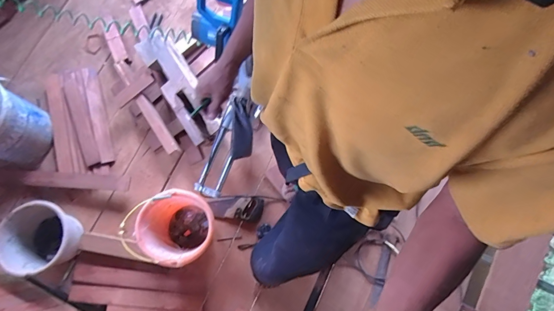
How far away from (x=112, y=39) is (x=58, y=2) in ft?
1.26

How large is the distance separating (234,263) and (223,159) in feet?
1.46

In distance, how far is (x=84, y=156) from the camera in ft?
4.82

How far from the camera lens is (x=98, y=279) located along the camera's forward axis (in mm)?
1373

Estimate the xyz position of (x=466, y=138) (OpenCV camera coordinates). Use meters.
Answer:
(0.136, -0.012, 0.236)

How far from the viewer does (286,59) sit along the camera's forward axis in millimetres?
298

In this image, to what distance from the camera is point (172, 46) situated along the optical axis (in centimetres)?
145.8

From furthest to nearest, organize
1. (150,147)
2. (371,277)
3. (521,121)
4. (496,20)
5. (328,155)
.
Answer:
(150,147), (371,277), (328,155), (521,121), (496,20)

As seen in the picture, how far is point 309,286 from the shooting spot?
134.5 centimetres

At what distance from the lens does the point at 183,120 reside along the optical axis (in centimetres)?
135.9

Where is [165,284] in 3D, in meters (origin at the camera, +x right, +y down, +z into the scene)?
(-0.466, 0.536, 1.368)

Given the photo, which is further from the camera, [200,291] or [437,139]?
[200,291]

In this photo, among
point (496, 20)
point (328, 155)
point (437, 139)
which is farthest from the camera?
point (328, 155)

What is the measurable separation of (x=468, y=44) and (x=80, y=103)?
66.82 inches

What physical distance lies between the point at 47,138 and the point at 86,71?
1.175 feet

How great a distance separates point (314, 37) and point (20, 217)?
1.51m

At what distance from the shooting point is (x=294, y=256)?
28.31 inches

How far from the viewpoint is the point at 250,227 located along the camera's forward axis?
54.53 inches

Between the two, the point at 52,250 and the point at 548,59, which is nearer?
the point at 548,59

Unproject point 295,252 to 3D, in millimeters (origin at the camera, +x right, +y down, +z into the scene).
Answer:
(39, 209, 708)

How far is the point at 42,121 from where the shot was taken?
144.8cm

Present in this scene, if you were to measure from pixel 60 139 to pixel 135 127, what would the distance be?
13.39 inches

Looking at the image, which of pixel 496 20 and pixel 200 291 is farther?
pixel 200 291
